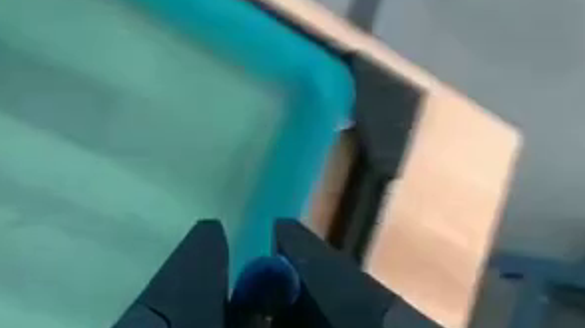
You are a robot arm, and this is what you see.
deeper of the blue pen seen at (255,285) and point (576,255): point (576,255)
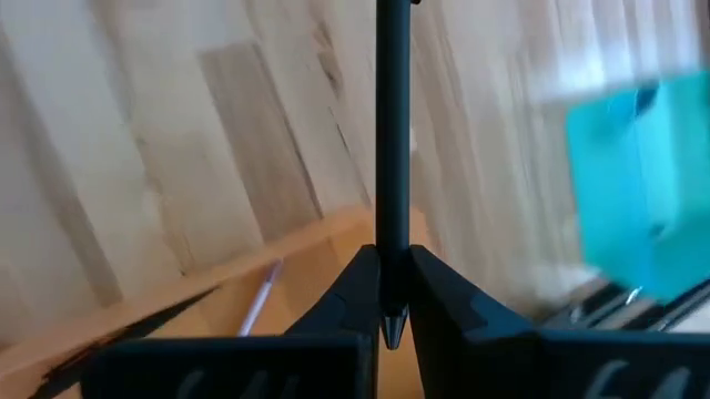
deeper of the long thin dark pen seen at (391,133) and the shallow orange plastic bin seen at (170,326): shallow orange plastic bin
